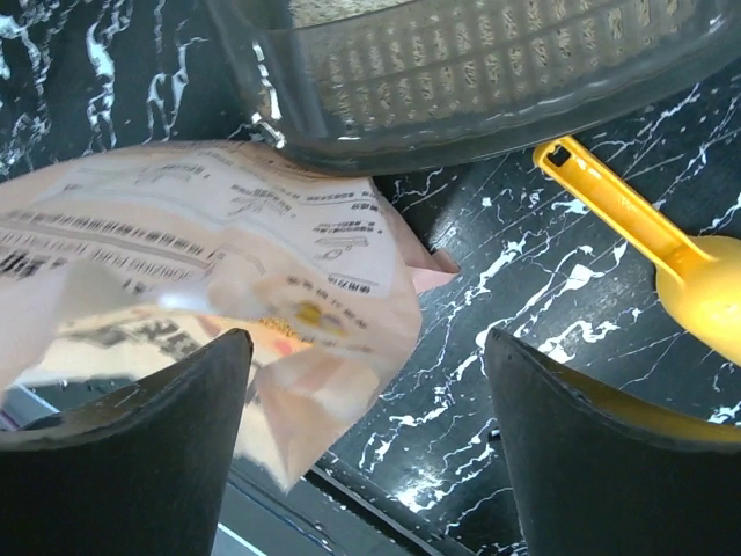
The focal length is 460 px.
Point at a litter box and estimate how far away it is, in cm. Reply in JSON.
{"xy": [420, 83], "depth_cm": 20.8}
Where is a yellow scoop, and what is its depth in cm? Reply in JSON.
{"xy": [698, 269], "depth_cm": 26.0}
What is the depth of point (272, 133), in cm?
22.9
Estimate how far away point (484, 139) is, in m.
0.212
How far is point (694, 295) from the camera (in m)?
0.262
